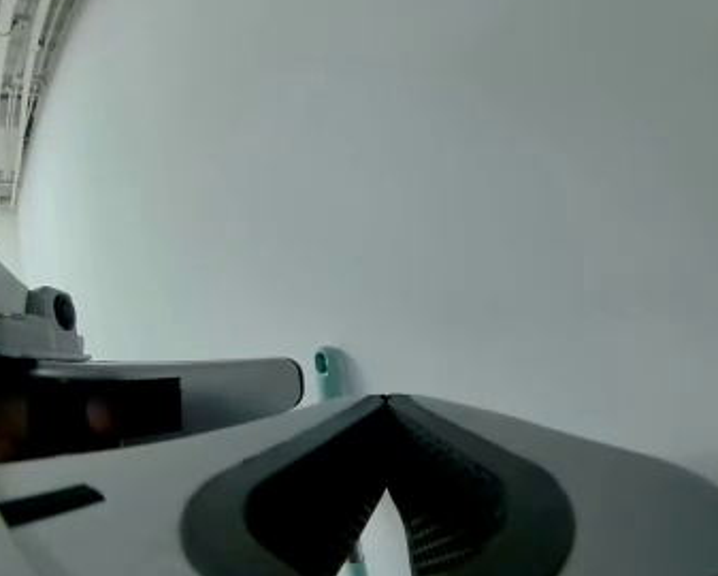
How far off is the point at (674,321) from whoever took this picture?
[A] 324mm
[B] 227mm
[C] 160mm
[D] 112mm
[C]
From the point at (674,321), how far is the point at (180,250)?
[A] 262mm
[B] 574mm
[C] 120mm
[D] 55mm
[B]
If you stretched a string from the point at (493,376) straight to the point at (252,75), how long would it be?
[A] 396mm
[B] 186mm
[A]
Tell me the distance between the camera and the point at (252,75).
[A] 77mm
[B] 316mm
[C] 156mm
[B]
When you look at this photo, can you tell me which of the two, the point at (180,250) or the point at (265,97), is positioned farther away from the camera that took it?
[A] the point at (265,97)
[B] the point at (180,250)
[B]
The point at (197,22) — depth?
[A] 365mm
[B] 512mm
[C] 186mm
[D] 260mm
[A]
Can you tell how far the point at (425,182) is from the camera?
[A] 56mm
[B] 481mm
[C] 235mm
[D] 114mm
[C]
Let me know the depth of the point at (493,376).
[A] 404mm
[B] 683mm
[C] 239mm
[C]
